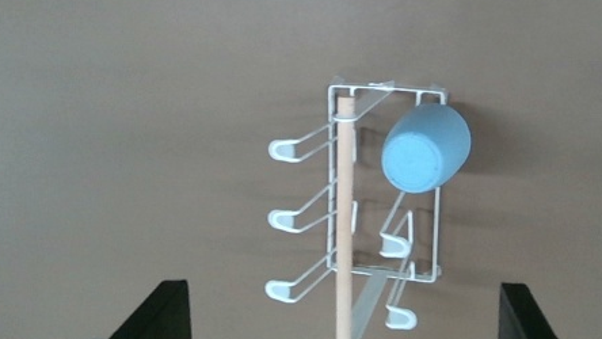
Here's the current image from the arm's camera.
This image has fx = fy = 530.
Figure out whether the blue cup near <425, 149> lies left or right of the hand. right
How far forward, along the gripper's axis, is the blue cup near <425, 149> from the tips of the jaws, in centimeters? roughly 27.3 centimeters
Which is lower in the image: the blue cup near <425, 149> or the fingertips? the fingertips
